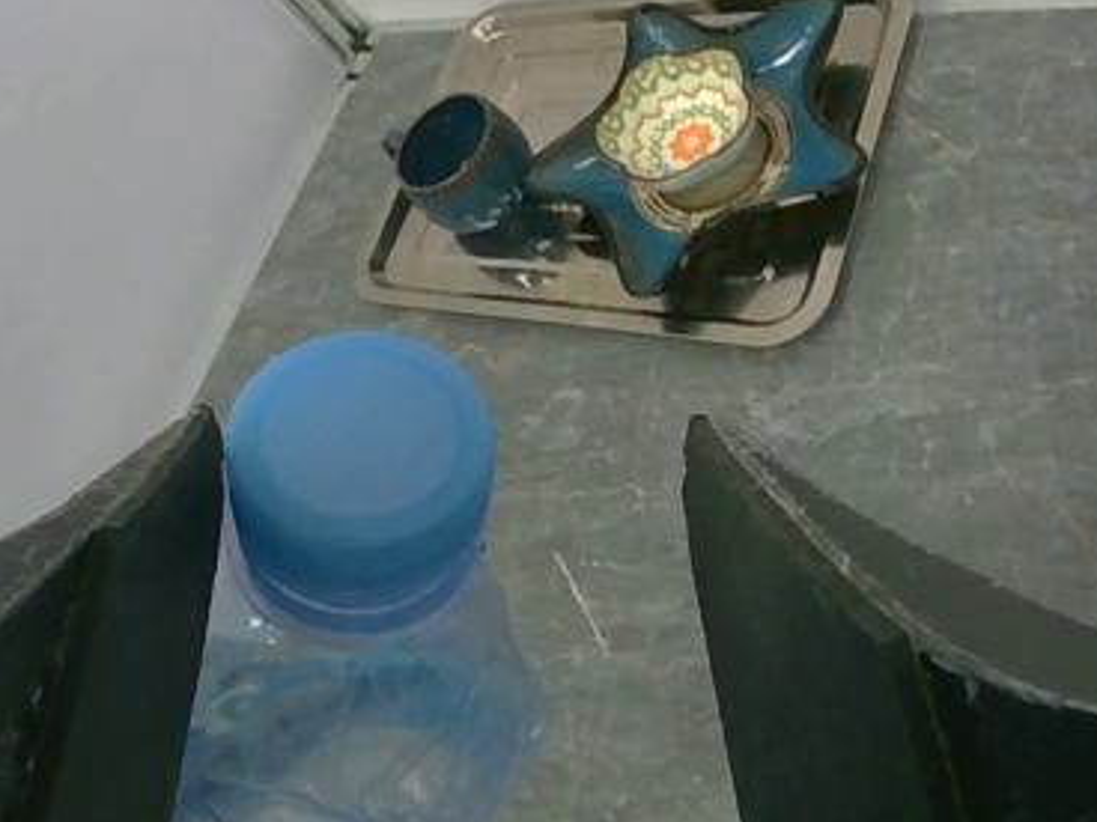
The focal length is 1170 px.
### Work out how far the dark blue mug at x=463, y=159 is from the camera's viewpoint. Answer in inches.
31.1 in.

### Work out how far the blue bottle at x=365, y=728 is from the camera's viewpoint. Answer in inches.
7.6 in.

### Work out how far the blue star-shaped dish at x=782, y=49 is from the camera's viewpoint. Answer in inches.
26.8 in.

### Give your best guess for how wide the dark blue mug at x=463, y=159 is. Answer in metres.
0.083 m.

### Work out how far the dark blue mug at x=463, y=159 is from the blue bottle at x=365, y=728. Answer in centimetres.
61.7 cm.

